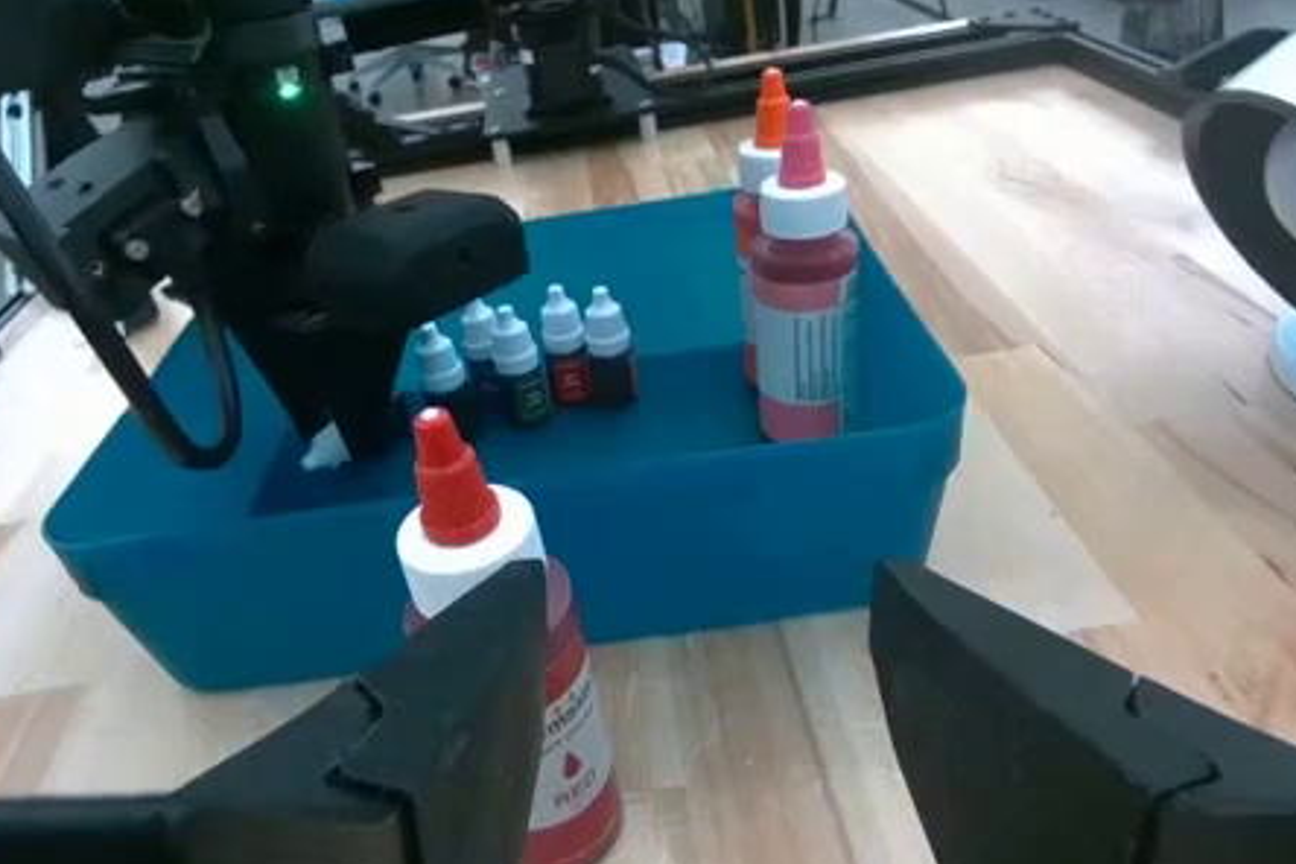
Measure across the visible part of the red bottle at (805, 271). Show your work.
True size: about 3.3 cm
Endpoints: (754, 271), (856, 271)
Apparent size = 856 - 754 = 102 px
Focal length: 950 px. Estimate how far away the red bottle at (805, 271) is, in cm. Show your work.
Distance from the camera = focal length * true size / apparent size = 950 * 3.3 / 102 = 30.7 cm
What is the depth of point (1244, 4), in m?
2.835
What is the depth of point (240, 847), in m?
0.039
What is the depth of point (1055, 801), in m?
0.070
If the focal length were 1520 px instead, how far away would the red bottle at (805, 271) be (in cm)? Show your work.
Distance from the camera = focal length * true size / apparent size = 1520 * 3.3 / 102 = 49.2 cm
